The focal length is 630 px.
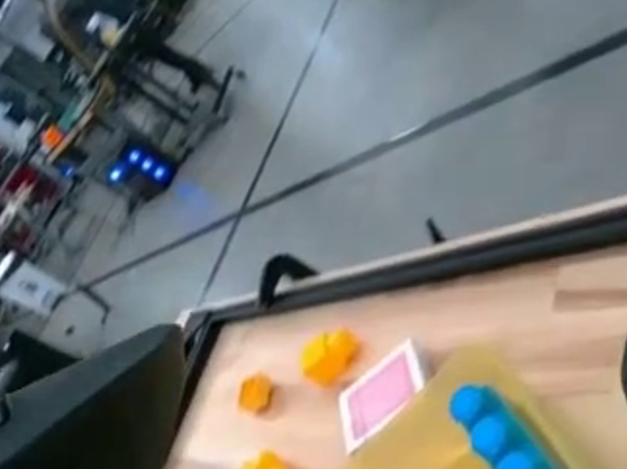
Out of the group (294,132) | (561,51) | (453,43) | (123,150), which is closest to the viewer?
(561,51)

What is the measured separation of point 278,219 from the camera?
3.173 metres

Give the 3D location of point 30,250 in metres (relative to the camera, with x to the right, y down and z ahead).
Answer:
(-2.430, 0.145, 5.551)

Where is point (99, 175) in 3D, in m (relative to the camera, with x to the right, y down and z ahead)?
(-1.797, -0.498, 5.441)

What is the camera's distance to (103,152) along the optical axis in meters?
5.414

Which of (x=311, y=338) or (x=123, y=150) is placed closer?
(x=311, y=338)

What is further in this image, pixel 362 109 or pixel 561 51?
pixel 362 109

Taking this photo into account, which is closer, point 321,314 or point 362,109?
point 321,314

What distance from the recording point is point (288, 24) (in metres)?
4.963

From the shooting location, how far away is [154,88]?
508.2 cm

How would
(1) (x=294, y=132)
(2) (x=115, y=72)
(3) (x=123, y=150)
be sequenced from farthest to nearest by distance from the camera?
(3) (x=123, y=150) > (2) (x=115, y=72) > (1) (x=294, y=132)

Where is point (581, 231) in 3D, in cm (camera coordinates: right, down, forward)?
(20.3, -0.2, 46.7)

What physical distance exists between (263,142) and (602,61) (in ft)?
7.861

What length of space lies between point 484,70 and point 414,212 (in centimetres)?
65.1

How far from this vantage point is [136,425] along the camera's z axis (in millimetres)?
90

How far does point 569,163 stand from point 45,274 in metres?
4.692

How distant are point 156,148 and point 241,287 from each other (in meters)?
2.509

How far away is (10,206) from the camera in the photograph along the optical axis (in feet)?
17.537

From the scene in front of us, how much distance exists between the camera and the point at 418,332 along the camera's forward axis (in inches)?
22.49

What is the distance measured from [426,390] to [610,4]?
203.7cm

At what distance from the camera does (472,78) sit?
2.460 metres

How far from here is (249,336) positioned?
83.5cm

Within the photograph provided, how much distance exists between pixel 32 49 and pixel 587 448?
567.9cm
